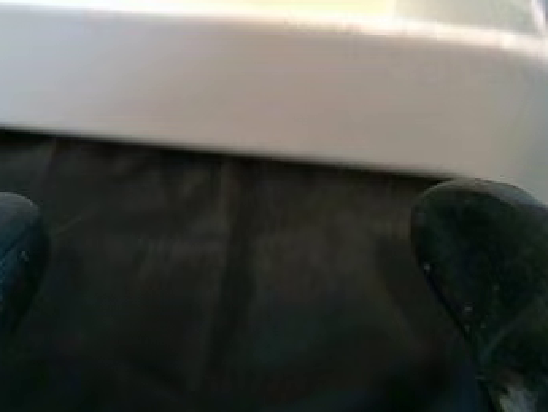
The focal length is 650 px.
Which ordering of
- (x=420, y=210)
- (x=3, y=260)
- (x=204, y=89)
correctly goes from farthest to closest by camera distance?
1. (x=204, y=89)
2. (x=420, y=210)
3. (x=3, y=260)

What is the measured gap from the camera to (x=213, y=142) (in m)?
0.141

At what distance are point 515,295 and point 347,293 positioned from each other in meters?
0.058

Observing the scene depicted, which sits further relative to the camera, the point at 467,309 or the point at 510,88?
the point at 510,88

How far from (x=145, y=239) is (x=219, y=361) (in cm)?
3.4

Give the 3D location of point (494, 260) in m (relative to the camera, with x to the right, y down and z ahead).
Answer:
(0.026, 0.006, 0.081)

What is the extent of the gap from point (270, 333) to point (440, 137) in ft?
0.164

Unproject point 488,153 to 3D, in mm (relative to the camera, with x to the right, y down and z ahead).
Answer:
(41, -10, 130)

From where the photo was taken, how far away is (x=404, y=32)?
115 millimetres

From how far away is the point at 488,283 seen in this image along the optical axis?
3.24 inches

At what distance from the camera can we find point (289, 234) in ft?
0.468

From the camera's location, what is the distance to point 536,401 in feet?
0.240

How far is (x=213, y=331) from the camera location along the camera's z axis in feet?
0.410

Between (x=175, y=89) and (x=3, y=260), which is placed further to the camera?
(x=175, y=89)

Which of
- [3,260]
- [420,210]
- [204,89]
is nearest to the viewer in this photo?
[3,260]

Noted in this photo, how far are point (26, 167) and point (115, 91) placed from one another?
0.101 ft

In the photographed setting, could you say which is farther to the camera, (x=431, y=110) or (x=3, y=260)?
(x=431, y=110)

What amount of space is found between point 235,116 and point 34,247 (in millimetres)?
59

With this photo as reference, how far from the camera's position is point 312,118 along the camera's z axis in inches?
5.17

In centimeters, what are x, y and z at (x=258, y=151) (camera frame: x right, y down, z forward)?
(-0.4, -1.2, 14.3)

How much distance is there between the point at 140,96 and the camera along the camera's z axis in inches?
5.20

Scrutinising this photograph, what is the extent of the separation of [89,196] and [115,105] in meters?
0.023

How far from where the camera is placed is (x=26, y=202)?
0.088 m
